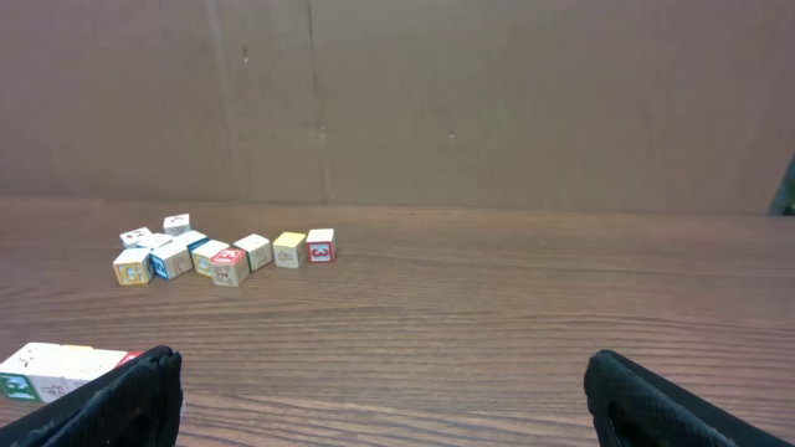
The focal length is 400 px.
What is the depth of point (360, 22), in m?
0.527
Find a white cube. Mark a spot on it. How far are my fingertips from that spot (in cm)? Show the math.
Where the fingertips would meet: pixel (392, 369), depth ≈ 9.5 cm
White cube: pixel (255, 243), depth ≈ 46.9 cm
Ahead = object depth - fingertip depth = 46.9 - 9.5 = 37.4 cm
Right of the fingertips ≈ -16.1 cm
Down from the fingertips ≈ -0.9 cm
Total distance = √(ahead² + right² + down²) = √(37.4² + (-16.1)² + (-0.9)²) = 40.7 cm
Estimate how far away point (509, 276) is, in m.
0.453
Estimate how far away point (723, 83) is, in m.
0.511
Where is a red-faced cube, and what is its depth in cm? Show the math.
Position in the image: (321, 237)
Opposite edges: (319, 230), (322, 262)
Span in the image = √((322 - 319)² + (262 - 230)²) = 32 px
Real span ≈ 3.9 cm
Distance from the camera = focal length · real span / span in the image = 400 · 3.9 / 32 = 48.8 cm
